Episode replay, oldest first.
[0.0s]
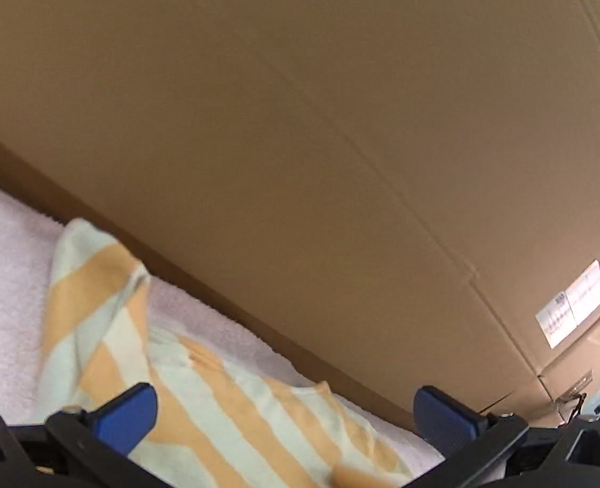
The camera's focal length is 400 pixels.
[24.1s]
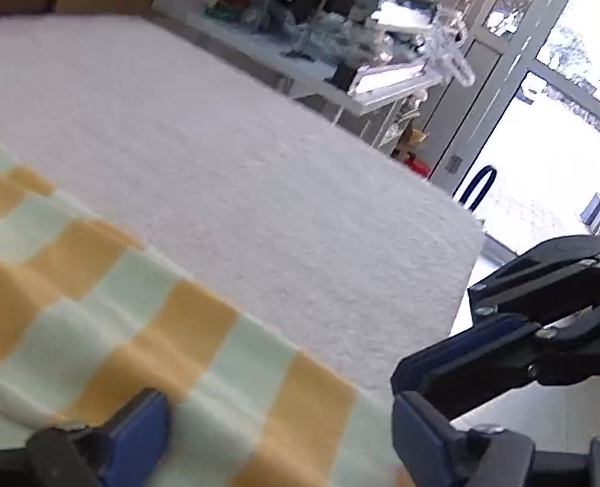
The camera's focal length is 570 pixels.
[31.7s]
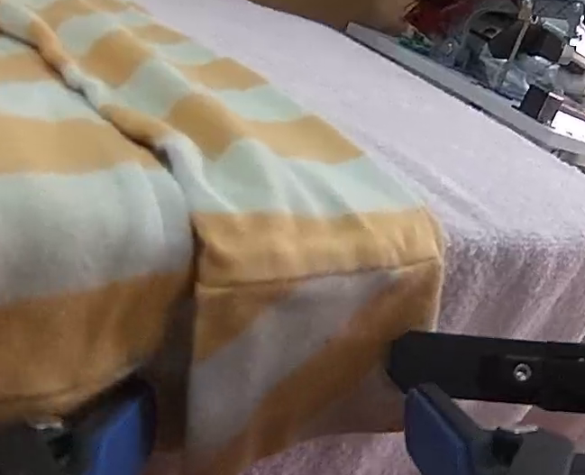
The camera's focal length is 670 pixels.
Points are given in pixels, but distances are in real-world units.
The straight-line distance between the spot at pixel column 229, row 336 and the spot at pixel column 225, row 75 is 0.14 m.
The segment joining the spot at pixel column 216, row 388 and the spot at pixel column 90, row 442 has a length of 0.05 m.
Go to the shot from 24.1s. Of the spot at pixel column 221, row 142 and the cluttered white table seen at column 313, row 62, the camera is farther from the cluttered white table seen at column 313, row 62.
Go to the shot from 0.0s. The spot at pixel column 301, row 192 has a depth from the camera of 0.25 m.
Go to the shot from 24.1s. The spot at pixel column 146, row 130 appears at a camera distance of 0.35 m.
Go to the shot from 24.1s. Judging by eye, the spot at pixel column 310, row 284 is 0.29 m from the camera.
